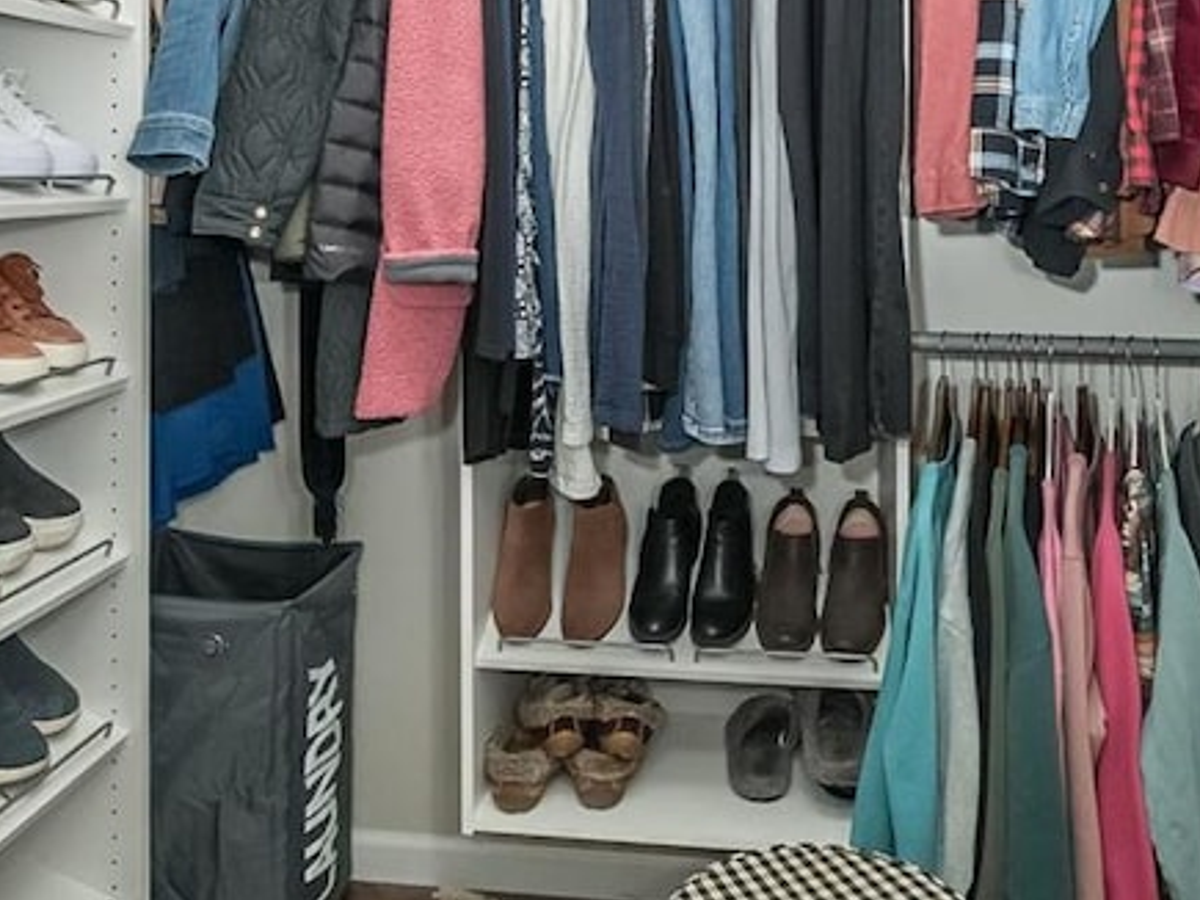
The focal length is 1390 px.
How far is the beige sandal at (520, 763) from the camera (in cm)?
208.6
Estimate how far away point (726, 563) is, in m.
2.10
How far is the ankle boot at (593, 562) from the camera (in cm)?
215.2
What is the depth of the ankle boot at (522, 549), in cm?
216.6
